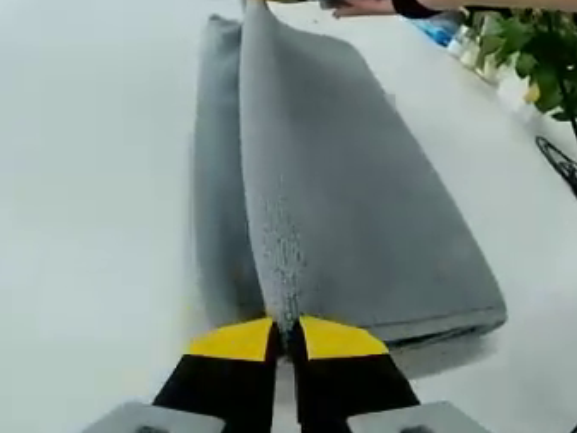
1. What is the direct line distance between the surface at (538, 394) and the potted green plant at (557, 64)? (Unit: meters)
0.671m.
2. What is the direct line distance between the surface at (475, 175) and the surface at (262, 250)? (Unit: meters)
0.319m.
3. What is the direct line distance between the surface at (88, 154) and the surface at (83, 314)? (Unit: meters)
0.093m.
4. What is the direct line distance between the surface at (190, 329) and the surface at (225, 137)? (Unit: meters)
0.120m.
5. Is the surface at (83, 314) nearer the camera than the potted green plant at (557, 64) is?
Yes.
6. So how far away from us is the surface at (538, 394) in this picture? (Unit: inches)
7.5in.
